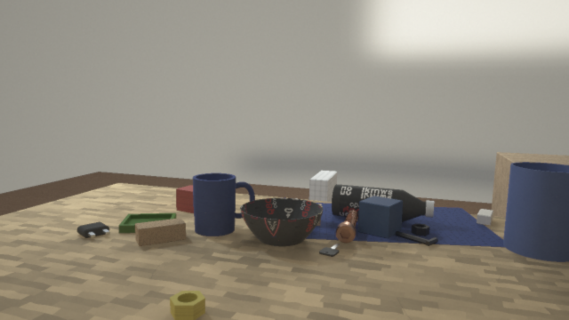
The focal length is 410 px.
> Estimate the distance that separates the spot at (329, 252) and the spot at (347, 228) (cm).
5.8
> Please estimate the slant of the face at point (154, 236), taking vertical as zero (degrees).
0
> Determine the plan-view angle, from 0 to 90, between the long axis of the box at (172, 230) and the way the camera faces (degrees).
62
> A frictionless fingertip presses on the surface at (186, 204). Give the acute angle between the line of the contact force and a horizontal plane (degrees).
0
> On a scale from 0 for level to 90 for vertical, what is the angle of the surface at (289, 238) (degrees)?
53
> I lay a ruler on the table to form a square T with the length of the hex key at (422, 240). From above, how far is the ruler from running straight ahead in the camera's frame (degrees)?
49
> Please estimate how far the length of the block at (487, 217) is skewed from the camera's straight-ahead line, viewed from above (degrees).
32
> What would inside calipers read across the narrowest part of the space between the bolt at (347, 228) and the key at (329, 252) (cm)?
0.9
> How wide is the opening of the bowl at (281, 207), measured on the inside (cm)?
12.9
